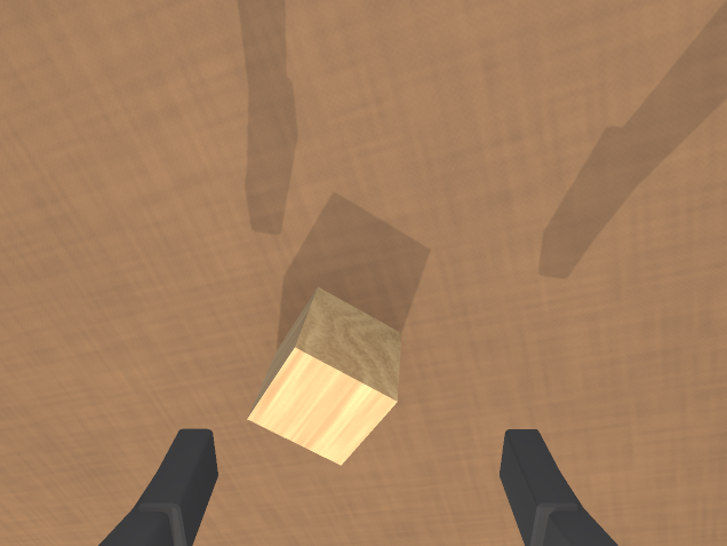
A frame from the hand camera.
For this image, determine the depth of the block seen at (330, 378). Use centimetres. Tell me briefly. The range from the camera to the block seen at (330, 378) is 11.6 cm.
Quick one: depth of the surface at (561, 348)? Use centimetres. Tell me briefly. The surface at (561, 348) has a depth from the camera of 13.9 cm.
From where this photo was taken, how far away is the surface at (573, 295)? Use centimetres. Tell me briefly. From the viewpoint of this photo, the surface at (573, 295) is 13.1 cm away.
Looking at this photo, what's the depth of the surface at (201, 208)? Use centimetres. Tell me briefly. The camera sees the surface at (201, 208) at a depth of 13.0 cm.
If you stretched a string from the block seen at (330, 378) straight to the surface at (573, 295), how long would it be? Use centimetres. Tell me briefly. The distance of the block seen at (330, 378) from the surface at (573, 295) is about 7.0 cm.
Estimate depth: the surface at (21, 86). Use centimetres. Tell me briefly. The distance from the camera to the surface at (21, 86) is 11.9 cm.
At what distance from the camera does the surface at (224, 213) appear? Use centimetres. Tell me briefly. The distance between the lens and the surface at (224, 213) is 13.0 cm.
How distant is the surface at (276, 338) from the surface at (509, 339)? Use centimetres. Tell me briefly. Straight-line distance, the surface at (509, 339) to the surface at (276, 338): 7.1 cm.
